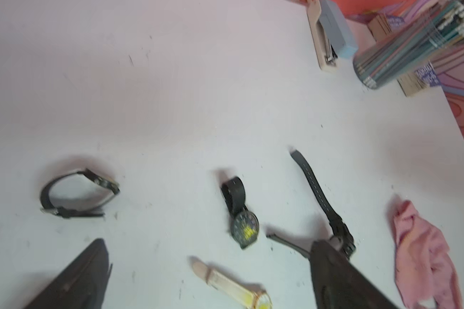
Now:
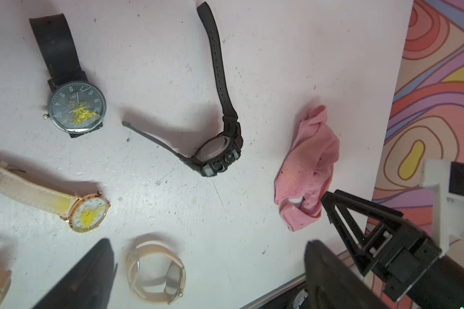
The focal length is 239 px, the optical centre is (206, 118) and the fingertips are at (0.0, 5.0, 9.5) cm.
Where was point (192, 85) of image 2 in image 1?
[300, 203]
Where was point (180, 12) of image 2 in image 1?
[280, 159]
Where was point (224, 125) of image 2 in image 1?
[332, 229]
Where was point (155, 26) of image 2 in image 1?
[271, 170]
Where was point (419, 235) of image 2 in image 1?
out of view
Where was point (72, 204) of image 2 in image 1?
[253, 299]
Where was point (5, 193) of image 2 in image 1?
[220, 290]
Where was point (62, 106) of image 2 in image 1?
[238, 228]
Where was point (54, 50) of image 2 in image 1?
[237, 195]
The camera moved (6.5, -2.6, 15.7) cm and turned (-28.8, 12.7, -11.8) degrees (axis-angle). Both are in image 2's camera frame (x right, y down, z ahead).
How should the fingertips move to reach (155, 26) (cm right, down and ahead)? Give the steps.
Match in image 1: (271, 170)
Lens distortion: small
With the camera's turn undone = (271, 170) rotated by (28.8, -12.7, 11.8) degrees = (217, 54)
Shift in x = 217 - 155 = 62 px
Pixels from centre = 217 - 206 = 11 px
Depth = (focal length * move right - pixels from centre * move ahead) / shift = (239 * 6.5 - 11 * 15.7) / 62 = (1553.5 - 172.7) / 62 = 1380.8 / 62 = 22.3 cm
Right of the camera: about -4.8 cm
Down from the camera: about -8.1 cm
From the fingertips = (right, down, depth) - fingertips = (-4.8, -8.1, 22.3) - (0.0, 5.0, 9.5) = (-4.8, -13.1, 12.8) cm
Between the fingers? no
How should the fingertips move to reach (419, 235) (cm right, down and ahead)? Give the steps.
Match in image 1: out of view, so can't triangulate
Estimated depth: about 23.2 cm
Right of the camera: about 20.7 cm
Down from the camera: about 10.7 cm
From the fingertips = (right, down, depth) - fingertips = (20.7, 10.7, 23.2) - (0.0, 5.0, 9.5) = (20.7, 5.7, 13.7) cm
Between the fingers? no
